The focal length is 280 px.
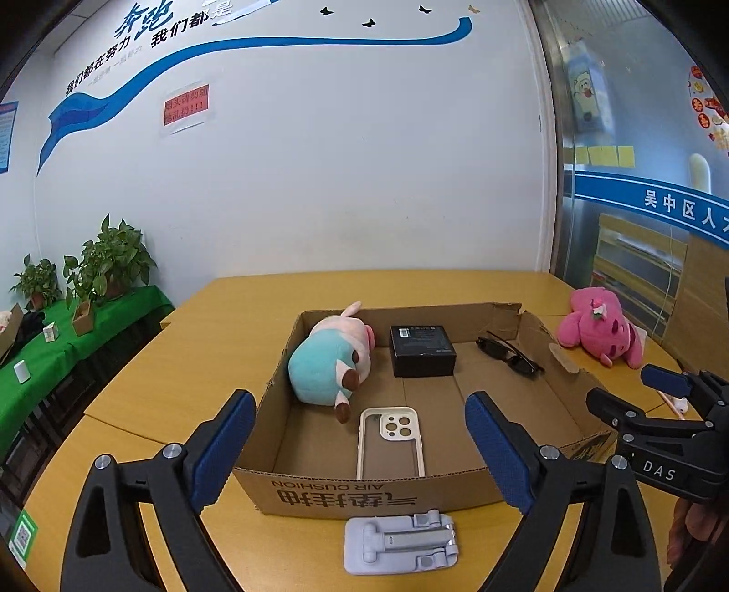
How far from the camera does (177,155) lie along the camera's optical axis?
2.666 ft

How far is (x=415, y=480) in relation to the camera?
199mm

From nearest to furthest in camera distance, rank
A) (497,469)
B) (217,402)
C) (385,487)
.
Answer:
(497,469), (385,487), (217,402)

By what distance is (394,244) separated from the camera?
978 millimetres

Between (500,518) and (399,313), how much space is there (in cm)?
38.2

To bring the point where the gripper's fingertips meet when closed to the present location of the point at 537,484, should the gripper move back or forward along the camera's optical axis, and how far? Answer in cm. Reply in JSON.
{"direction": "back", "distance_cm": 7.4}

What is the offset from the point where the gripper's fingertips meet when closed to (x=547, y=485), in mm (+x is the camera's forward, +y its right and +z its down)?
(-78, 51, 12)

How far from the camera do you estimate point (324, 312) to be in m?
0.504

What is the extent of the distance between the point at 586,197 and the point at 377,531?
46.86 inches

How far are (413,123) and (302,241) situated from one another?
0.586 meters

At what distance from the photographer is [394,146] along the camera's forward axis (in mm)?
828

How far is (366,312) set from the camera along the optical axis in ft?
1.679

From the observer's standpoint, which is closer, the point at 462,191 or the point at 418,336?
the point at 418,336

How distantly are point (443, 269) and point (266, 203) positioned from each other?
69.5 centimetres

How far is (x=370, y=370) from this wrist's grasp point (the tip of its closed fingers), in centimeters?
34.3

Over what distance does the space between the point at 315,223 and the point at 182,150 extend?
0.658m

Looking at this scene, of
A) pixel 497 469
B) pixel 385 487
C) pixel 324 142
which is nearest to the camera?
pixel 497 469

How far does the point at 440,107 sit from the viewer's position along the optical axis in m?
0.755

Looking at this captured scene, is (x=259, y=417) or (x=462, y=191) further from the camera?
(x=462, y=191)

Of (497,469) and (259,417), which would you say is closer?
(497,469)

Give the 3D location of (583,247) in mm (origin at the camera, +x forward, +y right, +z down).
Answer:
(816, 874, -256)

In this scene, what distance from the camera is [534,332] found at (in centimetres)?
45.9

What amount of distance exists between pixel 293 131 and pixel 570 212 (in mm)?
1106

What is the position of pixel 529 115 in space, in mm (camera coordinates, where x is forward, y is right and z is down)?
(730, 652, -764)

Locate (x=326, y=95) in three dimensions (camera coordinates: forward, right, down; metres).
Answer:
(0.748, -0.119, -0.750)

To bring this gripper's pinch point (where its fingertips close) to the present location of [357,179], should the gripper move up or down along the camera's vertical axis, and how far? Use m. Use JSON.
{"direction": "up", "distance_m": 0.492}

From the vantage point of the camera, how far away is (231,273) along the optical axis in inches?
40.55
